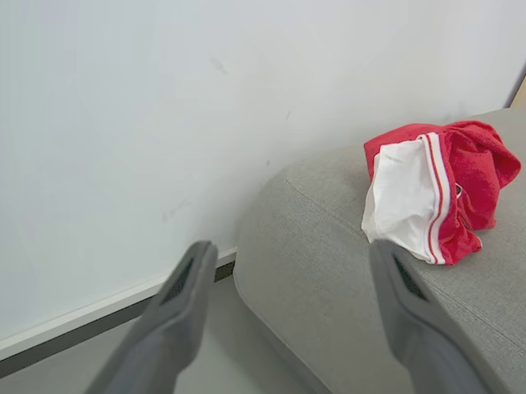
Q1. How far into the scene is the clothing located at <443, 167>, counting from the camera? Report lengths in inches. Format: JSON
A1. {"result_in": 16.0}

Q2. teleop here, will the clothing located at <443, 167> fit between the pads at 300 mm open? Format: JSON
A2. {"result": true}

